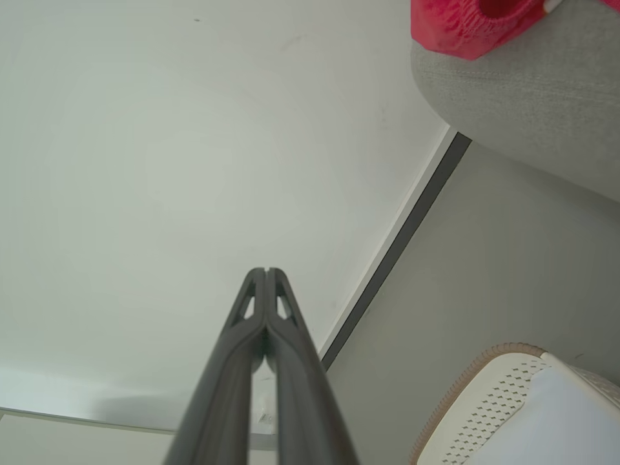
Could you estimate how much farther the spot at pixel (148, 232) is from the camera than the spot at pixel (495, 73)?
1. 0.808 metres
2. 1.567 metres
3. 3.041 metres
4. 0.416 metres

4

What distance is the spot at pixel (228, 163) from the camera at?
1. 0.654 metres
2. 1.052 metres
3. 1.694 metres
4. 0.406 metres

1

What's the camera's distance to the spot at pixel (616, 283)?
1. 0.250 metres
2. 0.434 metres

2

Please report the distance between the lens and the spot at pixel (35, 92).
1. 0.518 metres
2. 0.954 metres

1

